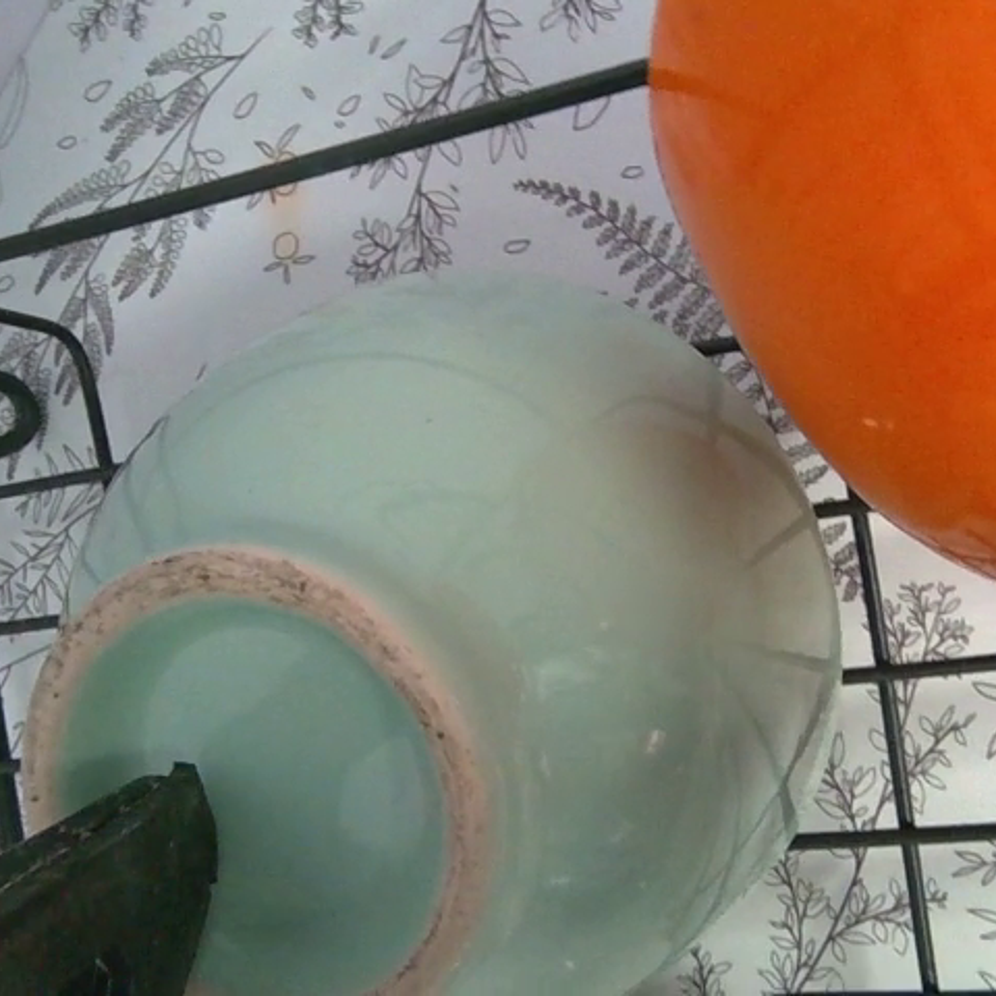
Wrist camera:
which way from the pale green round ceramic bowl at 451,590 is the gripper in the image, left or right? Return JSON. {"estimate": "right"}
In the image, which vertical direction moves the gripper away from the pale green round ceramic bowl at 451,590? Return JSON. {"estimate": "down"}
